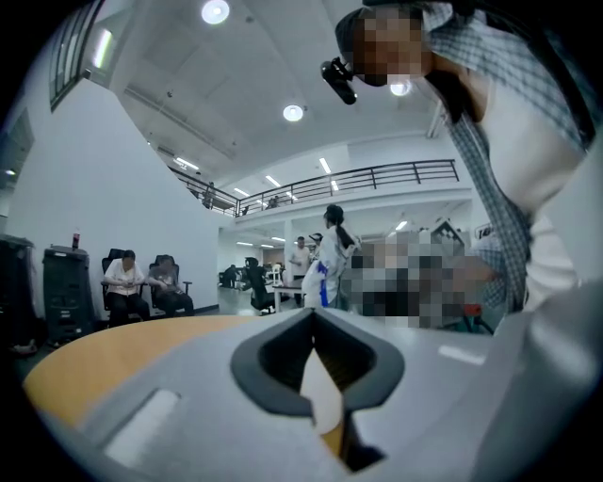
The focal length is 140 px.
What's the distance from my viewpoint to pixel column 217, row 239? -> About 8.9ft
Say the depth of pixel column 305, row 128. -> About 12.4ft
Is pixel column 371, row 126 more than 5.1ft from where the picture was taken? -> Yes
Estimate, in the real 3D scene, the distance from pixel column 217, row 239 to pixel column 371, row 126. -> About 16.4ft
